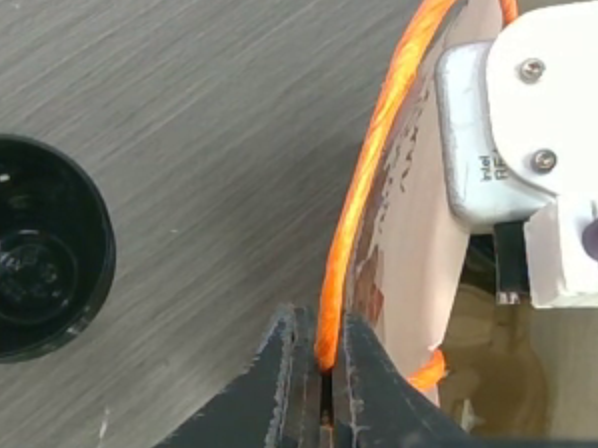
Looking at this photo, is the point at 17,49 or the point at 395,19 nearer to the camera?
the point at 17,49

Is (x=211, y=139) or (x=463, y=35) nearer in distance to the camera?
(x=463, y=35)

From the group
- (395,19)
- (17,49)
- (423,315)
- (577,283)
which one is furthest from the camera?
(395,19)

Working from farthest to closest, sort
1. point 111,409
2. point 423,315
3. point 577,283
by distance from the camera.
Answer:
point 111,409
point 423,315
point 577,283

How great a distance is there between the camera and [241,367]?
1.423 feet

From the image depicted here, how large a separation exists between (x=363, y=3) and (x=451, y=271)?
1.138ft

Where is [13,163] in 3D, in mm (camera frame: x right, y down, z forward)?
(-119, -25, 333)

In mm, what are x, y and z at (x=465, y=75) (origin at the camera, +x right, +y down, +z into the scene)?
(37, -33, 172)

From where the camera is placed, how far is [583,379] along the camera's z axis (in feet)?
1.170

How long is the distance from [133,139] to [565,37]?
0.323 metres

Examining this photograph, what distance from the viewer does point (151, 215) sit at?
443 millimetres

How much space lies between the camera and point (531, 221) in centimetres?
16.5

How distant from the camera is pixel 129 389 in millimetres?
422

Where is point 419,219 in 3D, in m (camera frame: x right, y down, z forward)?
(0.028, -0.001, 0.184)

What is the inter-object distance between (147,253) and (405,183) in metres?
0.271

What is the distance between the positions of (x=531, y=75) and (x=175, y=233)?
0.304 m

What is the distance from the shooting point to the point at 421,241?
0.183m

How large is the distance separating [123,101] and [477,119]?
31.9 centimetres

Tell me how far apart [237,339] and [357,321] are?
0.309 metres

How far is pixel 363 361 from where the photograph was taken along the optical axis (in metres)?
0.111

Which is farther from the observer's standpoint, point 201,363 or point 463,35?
point 201,363

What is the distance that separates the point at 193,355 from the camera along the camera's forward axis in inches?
16.97

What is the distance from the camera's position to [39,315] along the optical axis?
39.4cm
